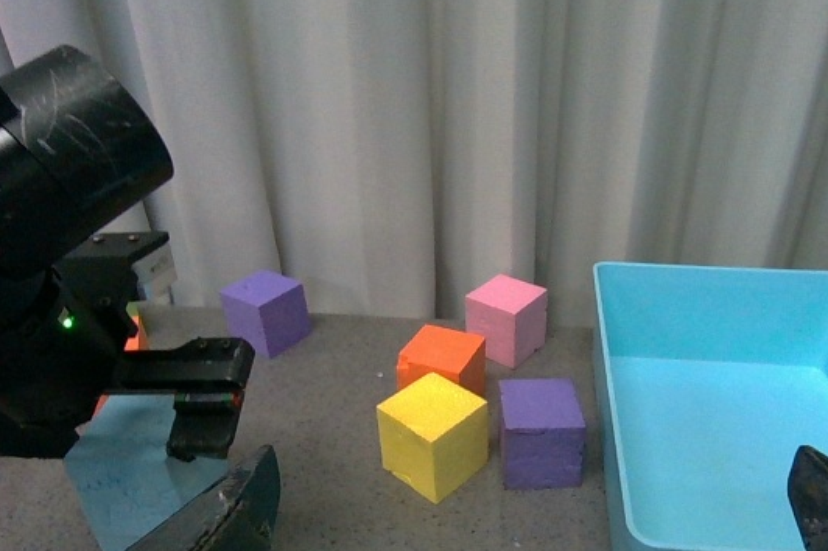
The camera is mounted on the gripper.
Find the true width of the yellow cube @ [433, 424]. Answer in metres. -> 0.092 m.
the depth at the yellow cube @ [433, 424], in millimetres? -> 439 mm.
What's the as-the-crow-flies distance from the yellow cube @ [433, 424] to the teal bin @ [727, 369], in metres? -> 0.322 m.
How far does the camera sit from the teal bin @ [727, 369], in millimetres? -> 602 mm.
